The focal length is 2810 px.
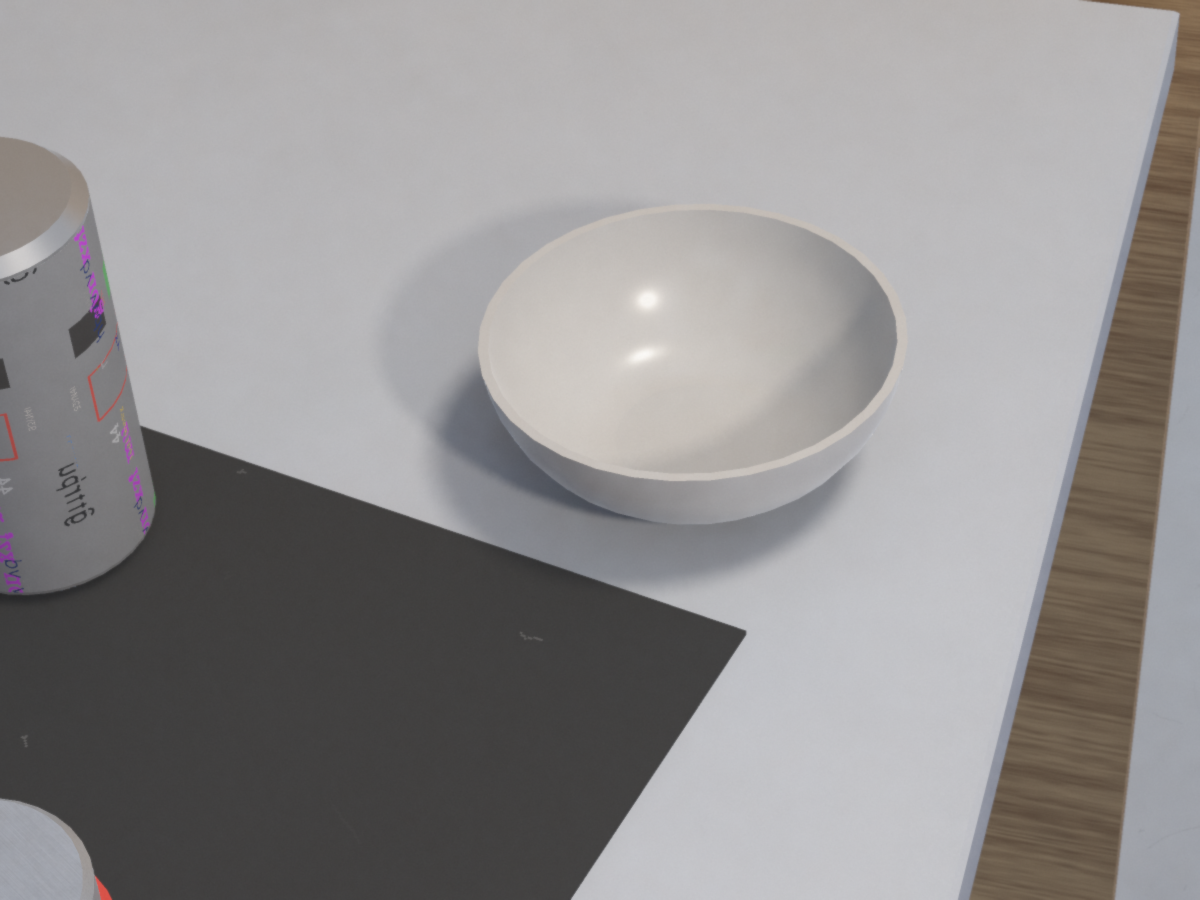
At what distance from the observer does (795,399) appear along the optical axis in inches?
33.81

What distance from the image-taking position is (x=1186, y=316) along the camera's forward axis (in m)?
2.101

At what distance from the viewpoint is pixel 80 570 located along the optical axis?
81.1 centimetres

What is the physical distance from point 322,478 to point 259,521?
2.6cm

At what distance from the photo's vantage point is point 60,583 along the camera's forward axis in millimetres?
811

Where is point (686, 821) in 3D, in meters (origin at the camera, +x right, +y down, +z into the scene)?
(0.023, 0.098, 0.744)

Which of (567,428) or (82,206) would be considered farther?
(567,428)

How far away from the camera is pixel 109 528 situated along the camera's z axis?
0.810 metres

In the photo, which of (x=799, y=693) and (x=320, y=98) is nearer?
(x=799, y=693)

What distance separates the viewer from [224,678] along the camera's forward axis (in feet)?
2.590

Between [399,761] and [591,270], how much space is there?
182mm

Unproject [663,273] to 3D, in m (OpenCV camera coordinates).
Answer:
(0.020, -0.055, 0.875)

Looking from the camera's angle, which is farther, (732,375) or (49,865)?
(732,375)

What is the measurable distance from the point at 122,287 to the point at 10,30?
0.547ft

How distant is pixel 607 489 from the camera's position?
788 millimetres

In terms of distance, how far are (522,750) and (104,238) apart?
0.278 meters

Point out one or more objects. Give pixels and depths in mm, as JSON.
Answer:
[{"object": "bowl", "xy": [693, 360], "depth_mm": 874}]

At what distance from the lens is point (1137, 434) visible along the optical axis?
117.4 cm
